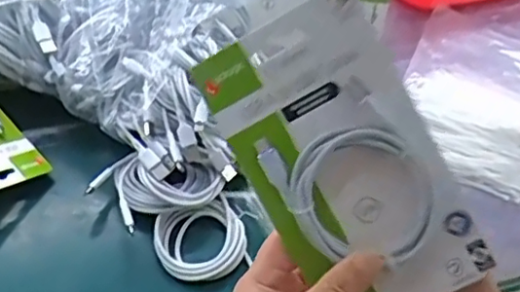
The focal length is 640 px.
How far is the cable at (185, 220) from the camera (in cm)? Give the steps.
Edges: (156, 256), (244, 226)
Physical size ≈ 8.2 cm
Apparent size = √((244 − 156)² + (256 − 226)²) = 93 px
Depth = focal length × physical size / apparent size = 640 × 8.2 / 93 = 56.4 cm
